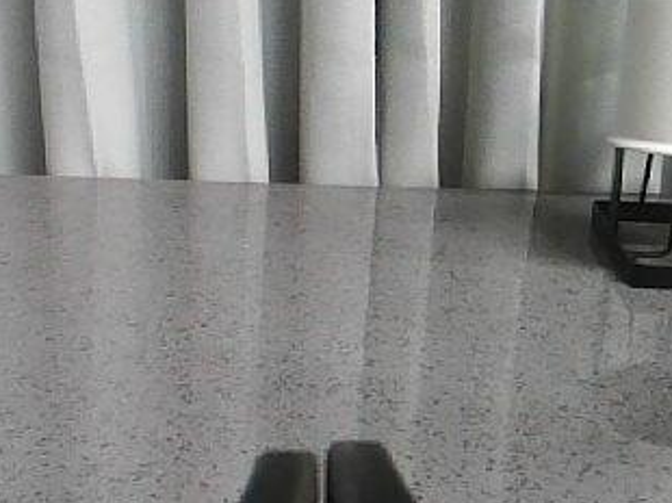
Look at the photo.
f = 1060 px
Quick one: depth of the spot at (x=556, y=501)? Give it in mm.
366 mm
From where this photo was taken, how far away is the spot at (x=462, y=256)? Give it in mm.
626 mm
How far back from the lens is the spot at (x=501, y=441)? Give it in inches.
16.0 in
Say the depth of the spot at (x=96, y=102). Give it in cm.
76.8 cm
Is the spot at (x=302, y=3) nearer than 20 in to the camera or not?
no
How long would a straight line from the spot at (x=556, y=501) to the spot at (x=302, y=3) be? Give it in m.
0.483 m
